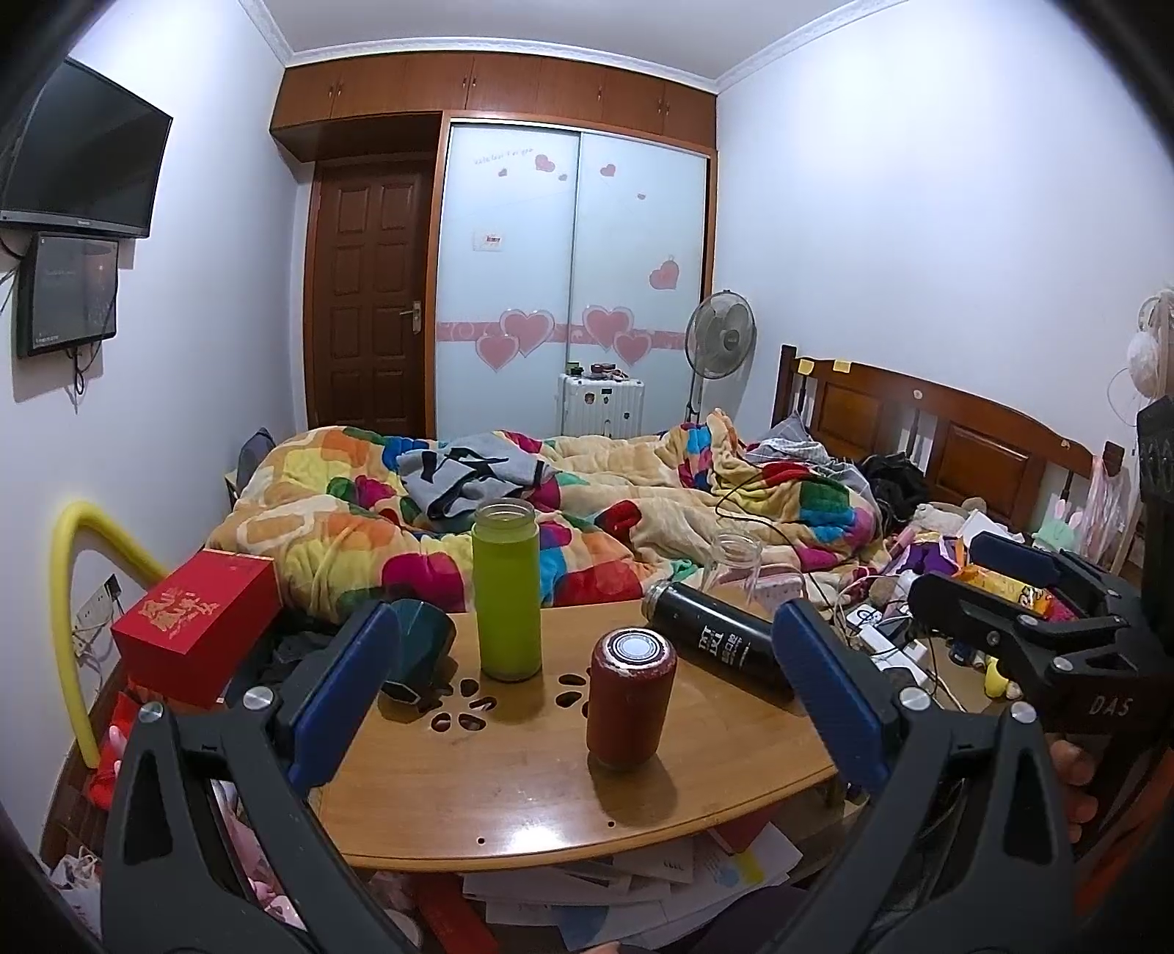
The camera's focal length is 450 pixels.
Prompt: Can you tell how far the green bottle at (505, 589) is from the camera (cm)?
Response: That's 39.9 cm.

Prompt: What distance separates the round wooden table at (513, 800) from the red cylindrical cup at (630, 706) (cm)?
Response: About 13.2 cm apart.

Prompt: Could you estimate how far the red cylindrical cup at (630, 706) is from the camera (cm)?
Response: Roughly 28.9 cm.

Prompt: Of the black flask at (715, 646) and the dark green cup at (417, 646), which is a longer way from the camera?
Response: That's the black flask.

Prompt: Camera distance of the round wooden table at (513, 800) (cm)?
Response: Maybe 29.0 cm.

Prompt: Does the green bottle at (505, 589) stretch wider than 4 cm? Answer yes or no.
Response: yes

